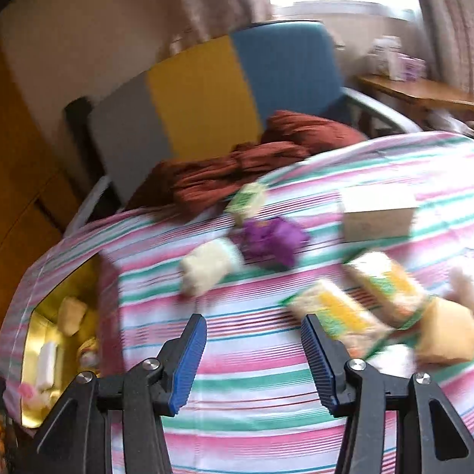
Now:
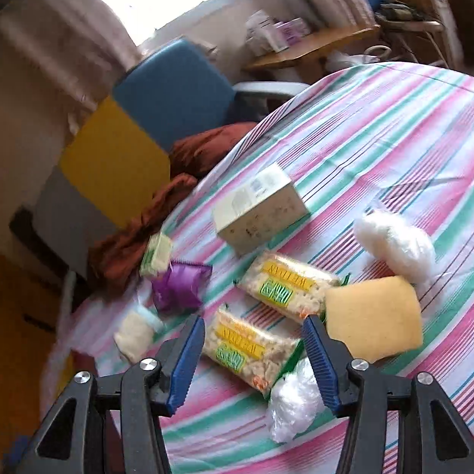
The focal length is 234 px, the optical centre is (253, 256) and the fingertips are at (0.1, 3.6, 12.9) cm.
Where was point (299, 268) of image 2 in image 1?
[402, 274]
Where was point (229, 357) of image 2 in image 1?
[332, 322]
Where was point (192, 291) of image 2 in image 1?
[292, 249]
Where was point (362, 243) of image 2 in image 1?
[448, 277]
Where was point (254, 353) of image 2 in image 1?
[355, 327]
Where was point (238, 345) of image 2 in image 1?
[342, 315]
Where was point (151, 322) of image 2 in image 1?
[232, 261]
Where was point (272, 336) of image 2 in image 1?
[371, 318]
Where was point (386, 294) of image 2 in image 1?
[463, 317]
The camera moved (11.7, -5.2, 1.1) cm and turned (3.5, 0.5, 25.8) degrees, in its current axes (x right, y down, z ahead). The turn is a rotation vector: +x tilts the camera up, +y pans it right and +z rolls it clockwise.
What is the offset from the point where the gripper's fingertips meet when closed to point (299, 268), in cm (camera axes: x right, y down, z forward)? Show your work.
Match in image 1: (402, 274)
Lens distortion: too large to triangulate
Depth ≈ 21.2 cm
Right of the camera = (x - centre x) · depth / focal length = (299 - 253) · 21.2 / 234 = 4.2 cm
Down from the camera = (y - centre y) · depth / focal length = (268 - 256) · 21.2 / 234 = 1.1 cm
From the fingertips = (right, down, depth) - fingertips = (4.2, 1.1, 21.2) - (0.1, 3.6, 12.9) = (4.1, -2.5, 8.3) cm
Between the fingers? no
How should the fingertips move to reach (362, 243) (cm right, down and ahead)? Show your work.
Match in image 1: (448, 277)
Lens distortion: too large to triangulate
Depth ≈ 18.0 cm
Right of the camera ≈ 9.0 cm
Down from the camera ≈ -1.1 cm
From the fingertips = (right, down, depth) - fingertips = (9.0, -1.1, 18.0) - (0.1, 3.6, 12.9) = (8.9, -4.7, 5.1) cm
Between the fingers? no
